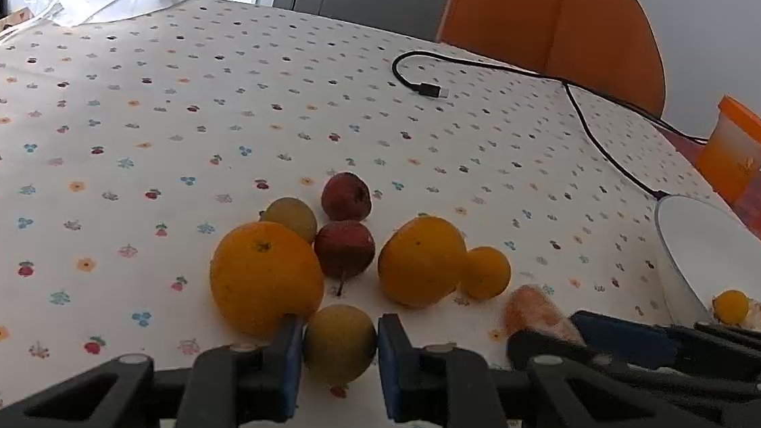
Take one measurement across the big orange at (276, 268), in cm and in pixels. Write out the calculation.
Physical span: about 4.0 cm
Opposite edges: (213, 306), (312, 248)
Apparent span = sqrt((312 - 213)^2 + (306 - 248)^2) = 115 px
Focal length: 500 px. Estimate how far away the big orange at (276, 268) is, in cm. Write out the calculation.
Depth = focal length * physical span / apparent span = 500 * 4.0 / 115 = 17.4 cm
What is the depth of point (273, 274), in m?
0.17
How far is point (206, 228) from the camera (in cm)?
21.7
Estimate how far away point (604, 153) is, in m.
0.42
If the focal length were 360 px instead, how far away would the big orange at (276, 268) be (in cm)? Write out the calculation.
Depth = focal length * physical span / apparent span = 360 * 4.0 / 115 = 12.5 cm
